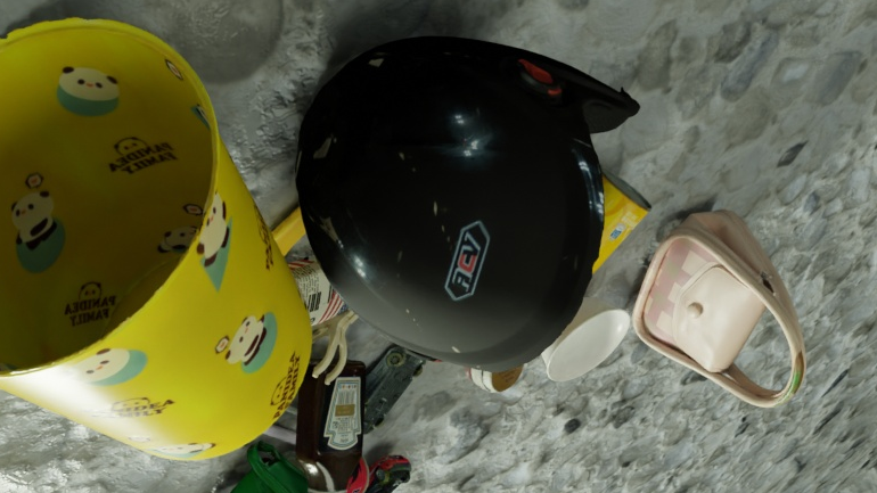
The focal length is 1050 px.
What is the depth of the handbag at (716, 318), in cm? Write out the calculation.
Edges: (643, 278), (805, 372)
Real size ≈ 22.5 cm
Size in pixels = √((805 − 643)² + (372 − 278)²) = 187 px
Depth = focal length × real size / size in pixels = 1050 × 22.5 / 187 = 126.3 cm
